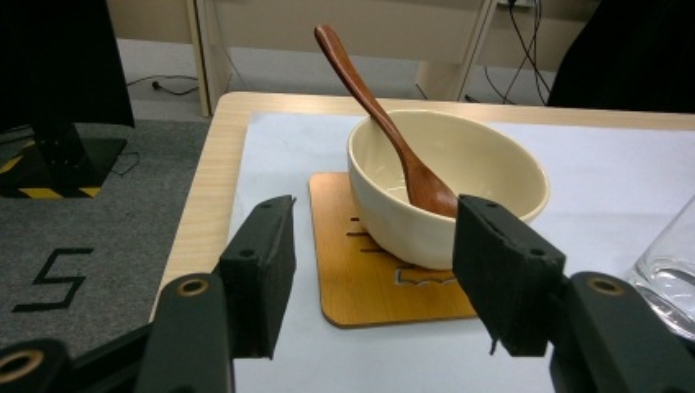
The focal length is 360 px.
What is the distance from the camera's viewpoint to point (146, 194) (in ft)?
3.982

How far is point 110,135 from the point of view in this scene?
1.464 metres

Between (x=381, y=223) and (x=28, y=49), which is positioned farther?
(x=28, y=49)

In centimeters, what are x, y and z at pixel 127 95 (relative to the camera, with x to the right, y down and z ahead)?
(-73.4, -34.0, 118.1)

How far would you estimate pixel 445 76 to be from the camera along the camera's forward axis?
1883 millimetres

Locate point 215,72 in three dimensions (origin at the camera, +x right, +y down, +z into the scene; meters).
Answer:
(-0.608, -0.578, 1.645)

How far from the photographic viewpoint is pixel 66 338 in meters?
0.811

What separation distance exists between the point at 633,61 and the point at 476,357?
156.3cm

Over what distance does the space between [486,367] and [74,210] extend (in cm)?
132.3

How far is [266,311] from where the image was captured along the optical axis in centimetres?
7.2

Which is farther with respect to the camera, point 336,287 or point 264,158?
point 264,158

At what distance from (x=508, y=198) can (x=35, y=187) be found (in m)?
1.445

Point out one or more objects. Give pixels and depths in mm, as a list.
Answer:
- bowl (477, 169): 261 mm

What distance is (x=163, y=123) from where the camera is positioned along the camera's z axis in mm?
1579

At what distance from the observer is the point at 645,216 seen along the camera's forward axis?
0.308 meters

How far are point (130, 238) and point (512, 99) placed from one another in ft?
6.960

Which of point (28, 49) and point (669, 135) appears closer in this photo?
point (669, 135)

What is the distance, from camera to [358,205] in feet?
0.702
